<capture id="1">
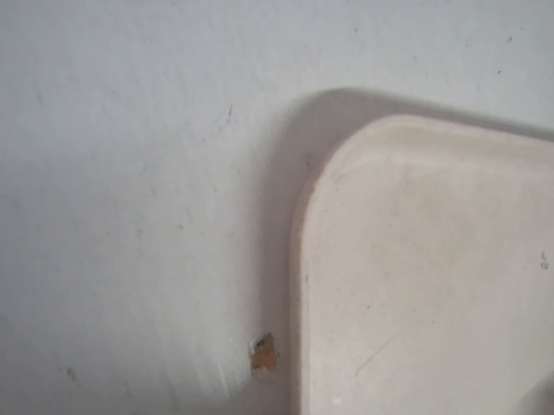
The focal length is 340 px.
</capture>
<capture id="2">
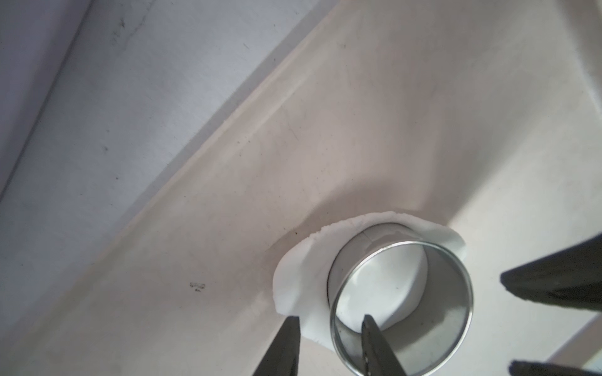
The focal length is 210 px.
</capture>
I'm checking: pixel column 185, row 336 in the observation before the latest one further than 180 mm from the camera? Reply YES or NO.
NO
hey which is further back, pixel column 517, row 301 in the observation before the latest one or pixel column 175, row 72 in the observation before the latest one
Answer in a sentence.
Pixel column 517, row 301 in the observation before the latest one, it's more distant.
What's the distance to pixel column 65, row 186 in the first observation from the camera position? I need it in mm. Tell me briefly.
64 mm.
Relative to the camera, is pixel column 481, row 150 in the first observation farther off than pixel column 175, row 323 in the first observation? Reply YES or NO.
YES
